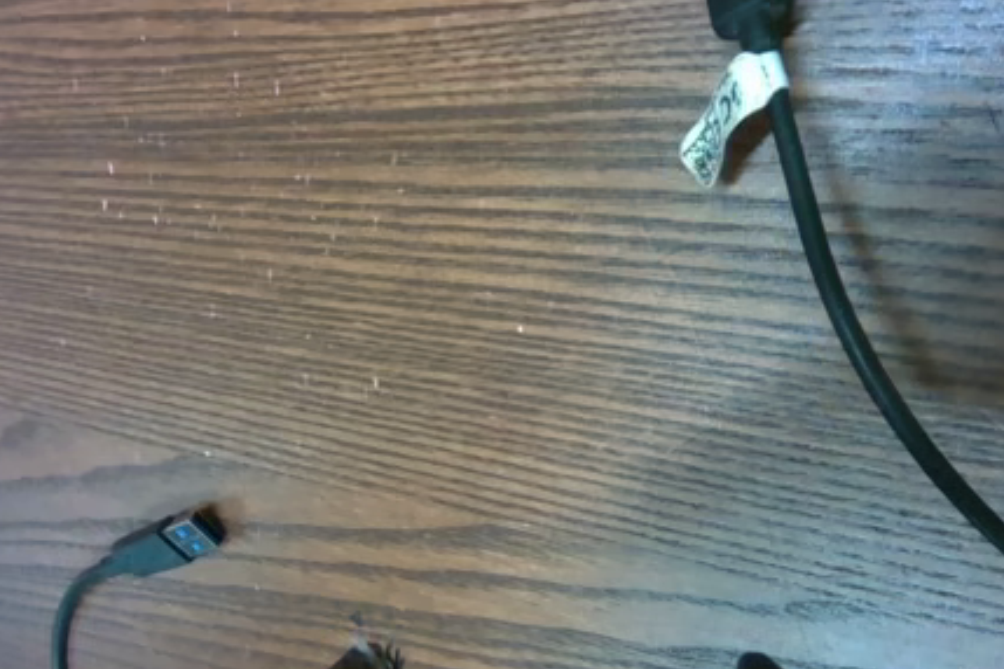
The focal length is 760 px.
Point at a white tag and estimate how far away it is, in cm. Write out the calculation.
Pixel: (752, 83)
Endpoints: (687, 167), (776, 52)
Span in the image = sqrt((776 - 687)^2 + (167 - 52)^2) = 145 px
Actual span: about 2.4 cm
Depth = focal length * actual span / span in the image = 760 * 2.4 / 145 = 12.6 cm
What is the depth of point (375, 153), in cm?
16.4
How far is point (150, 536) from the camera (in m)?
0.22
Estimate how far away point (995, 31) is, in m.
0.11
